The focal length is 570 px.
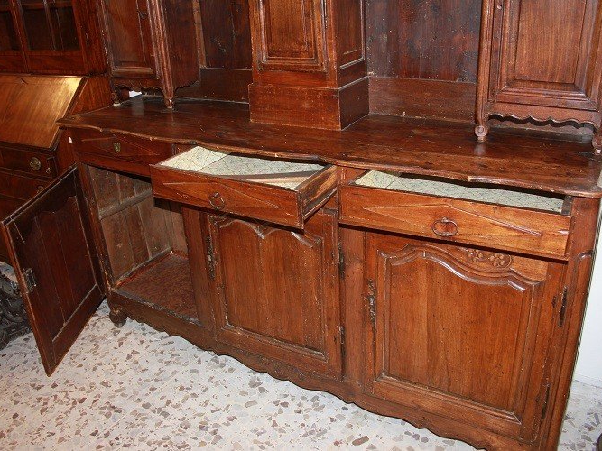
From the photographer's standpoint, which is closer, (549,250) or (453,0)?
(549,250)

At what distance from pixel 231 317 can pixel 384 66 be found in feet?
3.86

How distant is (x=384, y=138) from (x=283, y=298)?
699mm

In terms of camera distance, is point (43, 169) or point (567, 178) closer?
point (567, 178)

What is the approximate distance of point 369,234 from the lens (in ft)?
6.00

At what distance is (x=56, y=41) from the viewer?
283cm

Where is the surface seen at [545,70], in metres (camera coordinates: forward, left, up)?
(1.71, -0.73, 0.46)

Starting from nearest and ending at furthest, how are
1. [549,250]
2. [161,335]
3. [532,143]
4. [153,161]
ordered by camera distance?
[549,250] < [532,143] < [153,161] < [161,335]

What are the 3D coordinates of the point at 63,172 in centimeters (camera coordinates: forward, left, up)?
(246, 104, 23)

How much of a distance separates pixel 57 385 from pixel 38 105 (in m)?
1.40

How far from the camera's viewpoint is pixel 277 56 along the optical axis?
209 cm

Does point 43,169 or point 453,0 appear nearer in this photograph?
point 453,0

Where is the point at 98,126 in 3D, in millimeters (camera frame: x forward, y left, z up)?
(2311, 834, 408)

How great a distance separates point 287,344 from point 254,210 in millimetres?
709

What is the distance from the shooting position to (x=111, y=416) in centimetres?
229

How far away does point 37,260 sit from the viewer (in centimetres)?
224

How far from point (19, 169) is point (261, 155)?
66.5 inches

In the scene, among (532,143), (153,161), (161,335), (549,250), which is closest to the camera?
(549,250)

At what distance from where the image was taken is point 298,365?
221cm

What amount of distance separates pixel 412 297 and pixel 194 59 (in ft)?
5.04

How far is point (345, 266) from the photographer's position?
192 cm

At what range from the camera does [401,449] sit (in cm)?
207

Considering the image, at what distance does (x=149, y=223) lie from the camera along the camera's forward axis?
3.01 meters
